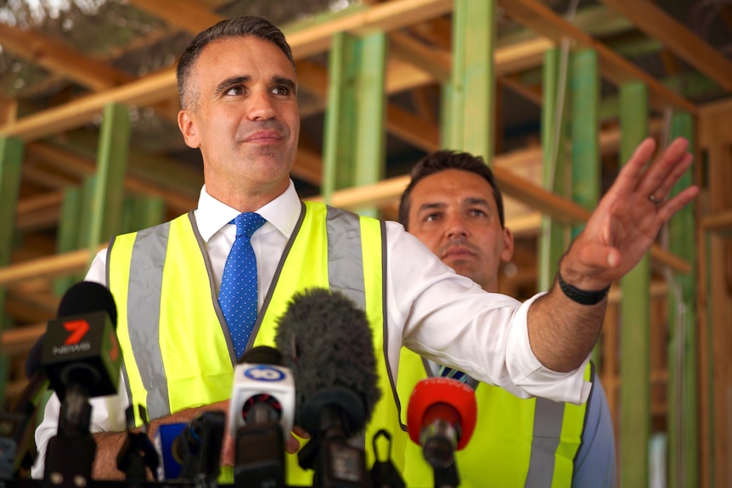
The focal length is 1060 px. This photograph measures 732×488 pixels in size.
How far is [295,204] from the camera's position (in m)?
2.06

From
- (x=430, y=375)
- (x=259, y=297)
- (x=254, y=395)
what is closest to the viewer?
(x=254, y=395)

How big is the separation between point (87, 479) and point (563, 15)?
12.7 ft

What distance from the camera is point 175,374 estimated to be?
6.14ft

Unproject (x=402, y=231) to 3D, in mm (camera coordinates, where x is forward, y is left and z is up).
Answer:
(1998, -70, 24)

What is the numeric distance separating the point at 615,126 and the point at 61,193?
3212 millimetres

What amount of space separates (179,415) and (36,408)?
1.53 feet

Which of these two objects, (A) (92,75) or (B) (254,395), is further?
(A) (92,75)

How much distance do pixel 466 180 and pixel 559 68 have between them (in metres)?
1.20

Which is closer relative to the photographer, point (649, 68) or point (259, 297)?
point (259, 297)

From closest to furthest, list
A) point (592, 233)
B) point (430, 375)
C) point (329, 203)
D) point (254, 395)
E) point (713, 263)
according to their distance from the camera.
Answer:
point (254, 395), point (592, 233), point (430, 375), point (329, 203), point (713, 263)

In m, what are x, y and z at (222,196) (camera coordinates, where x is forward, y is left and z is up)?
(2.07, 0.28, 0.09)

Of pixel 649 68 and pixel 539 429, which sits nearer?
pixel 539 429

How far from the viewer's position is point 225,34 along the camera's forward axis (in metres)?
2.10

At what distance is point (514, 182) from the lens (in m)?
3.28

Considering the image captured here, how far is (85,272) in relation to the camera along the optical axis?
14.5ft

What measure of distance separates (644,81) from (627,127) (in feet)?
0.65

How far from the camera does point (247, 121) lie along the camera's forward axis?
6.53 ft

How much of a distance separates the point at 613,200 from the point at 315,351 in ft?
1.57

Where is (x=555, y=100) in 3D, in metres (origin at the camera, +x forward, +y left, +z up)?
(3.83, -0.69, 0.52)

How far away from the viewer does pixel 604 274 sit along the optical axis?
1.44 meters

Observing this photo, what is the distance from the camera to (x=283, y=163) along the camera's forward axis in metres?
2.00

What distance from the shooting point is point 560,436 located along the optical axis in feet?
8.19
